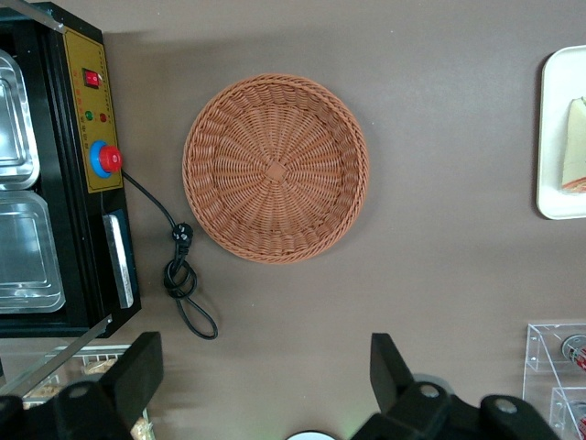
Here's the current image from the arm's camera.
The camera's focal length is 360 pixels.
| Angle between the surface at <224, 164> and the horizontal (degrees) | 2 degrees |
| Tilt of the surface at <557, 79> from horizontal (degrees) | 1 degree |
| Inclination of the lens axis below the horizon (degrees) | 78 degrees |
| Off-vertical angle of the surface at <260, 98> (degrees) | 36 degrees |
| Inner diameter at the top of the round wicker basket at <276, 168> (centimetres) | 27.3 centimeters |
